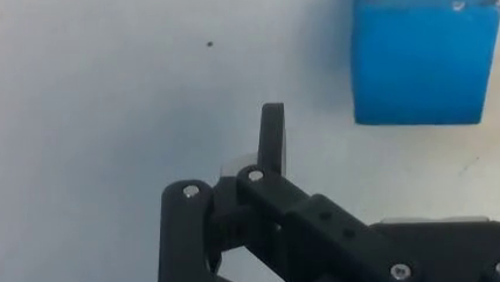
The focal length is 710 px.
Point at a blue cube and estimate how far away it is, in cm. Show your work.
Location: (423, 40)
Opposite edges: (352, 41), (495, 41)
Size in the image = 495 - 352 = 143 px
Real size ≈ 5.2 cm
Distance = focal length * real size / size in the image = 710 * 5.2 / 143 = 25.8 cm
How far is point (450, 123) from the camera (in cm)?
28.0
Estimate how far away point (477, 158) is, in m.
0.35
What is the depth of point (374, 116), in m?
0.28
